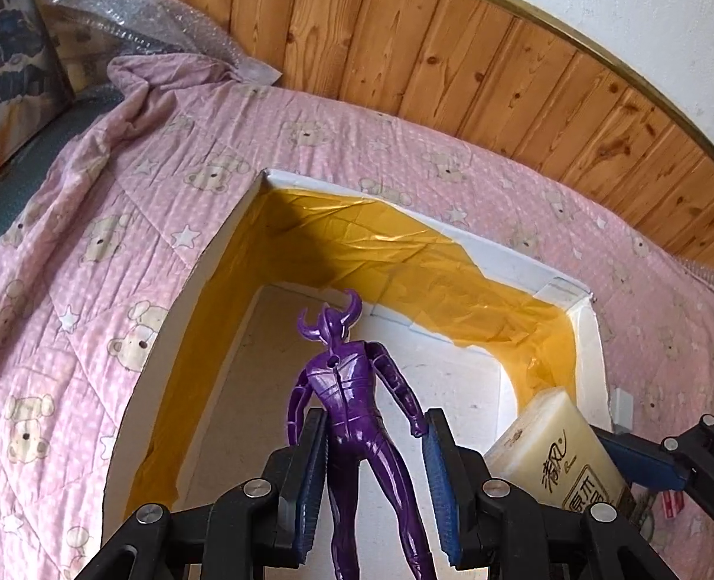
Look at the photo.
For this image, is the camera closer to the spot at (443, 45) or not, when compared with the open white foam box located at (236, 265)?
No.
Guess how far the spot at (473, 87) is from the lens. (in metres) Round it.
About 0.42 metres from the camera.
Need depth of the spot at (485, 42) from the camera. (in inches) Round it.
It's 14 inches away.
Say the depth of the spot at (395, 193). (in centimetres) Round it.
About 39 centimetres from the camera.
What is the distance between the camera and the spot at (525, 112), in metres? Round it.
The depth is 0.43 metres.
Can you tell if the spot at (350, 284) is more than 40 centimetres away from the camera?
No.
